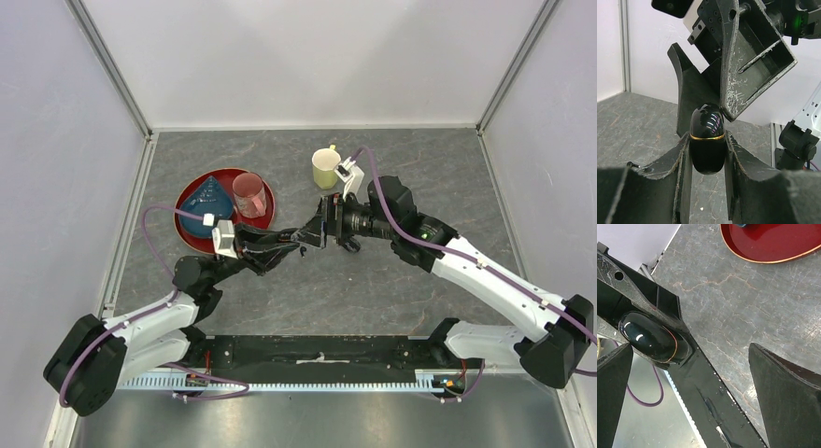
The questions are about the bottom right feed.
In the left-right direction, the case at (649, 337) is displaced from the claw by 2.7 centimeters to the left.
